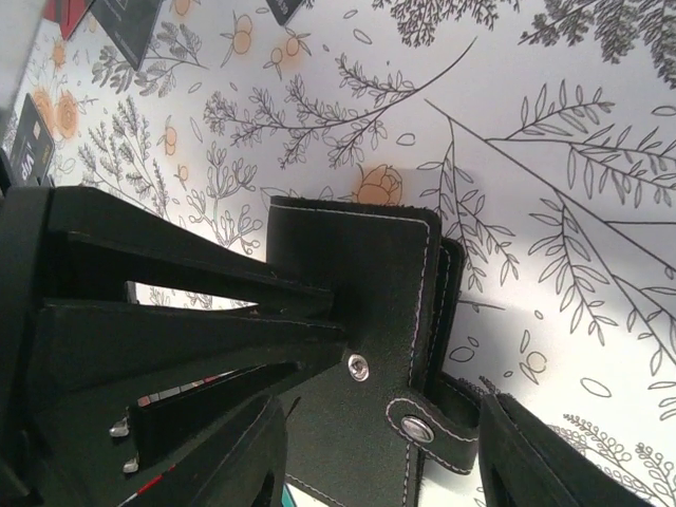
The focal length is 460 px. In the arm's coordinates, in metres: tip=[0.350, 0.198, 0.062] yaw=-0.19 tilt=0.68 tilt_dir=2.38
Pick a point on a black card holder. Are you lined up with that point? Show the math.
Black card holder: pixel (385, 421)
Where the gripper would land if lowered straight down: (488, 353)
Error right in the picture: about -0.025 m
Error up in the picture: about -0.021 m
Picture right, in the arm's axes = (cos(yaw), sin(yaw)) = (cos(-0.19), sin(-0.19)) = (0.982, -0.189)
Picture up, in the arm's axes = (-sin(yaw), cos(yaw)) = (0.189, 0.982)
Move = error right * picture right + error up * picture up = -0.025 * (0.982, -0.189) + (-0.021) * (0.189, 0.982) = (-0.029, -0.016) m
Target = tip + move = (0.350, 0.198) + (-0.029, -0.016) = (0.321, 0.182) m
Length of the move = sqrt((-0.029)^2 + (-0.016)^2) = 0.033 m
Lined up (within 0.02 m)? 0.033 >= 0.02, so no
